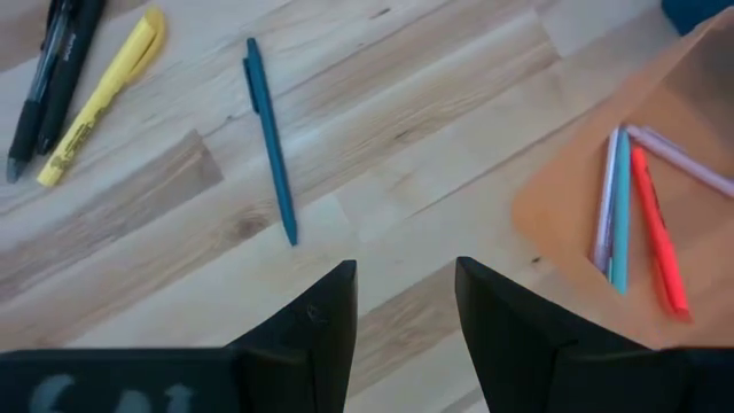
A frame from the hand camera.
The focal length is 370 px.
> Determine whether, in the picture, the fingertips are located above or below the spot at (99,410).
above
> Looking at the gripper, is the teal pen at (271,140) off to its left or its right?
left
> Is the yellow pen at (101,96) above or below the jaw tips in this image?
above
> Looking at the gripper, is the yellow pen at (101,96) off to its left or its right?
left
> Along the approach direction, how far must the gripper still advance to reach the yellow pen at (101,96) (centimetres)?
15.6
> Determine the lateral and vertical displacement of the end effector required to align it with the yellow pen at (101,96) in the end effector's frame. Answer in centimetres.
left: 18.8, then up: 4.3
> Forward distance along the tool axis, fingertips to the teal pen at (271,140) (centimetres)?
16.2
